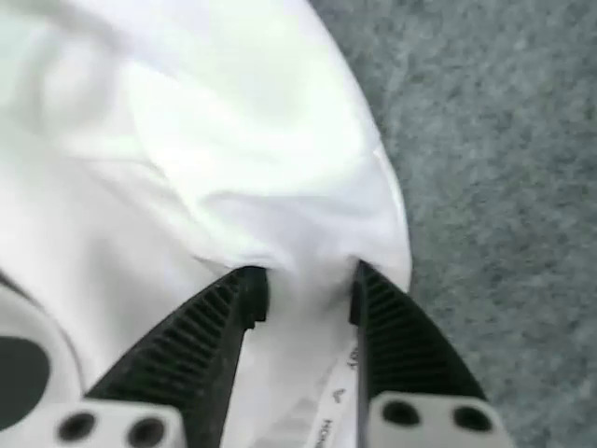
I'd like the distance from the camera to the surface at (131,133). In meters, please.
0.126 meters
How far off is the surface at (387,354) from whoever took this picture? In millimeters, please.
92 millimeters
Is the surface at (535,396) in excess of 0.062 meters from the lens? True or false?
True
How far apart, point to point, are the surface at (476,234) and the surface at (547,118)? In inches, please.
1.4 inches
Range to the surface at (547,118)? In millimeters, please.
112 millimeters
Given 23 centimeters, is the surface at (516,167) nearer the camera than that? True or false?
True
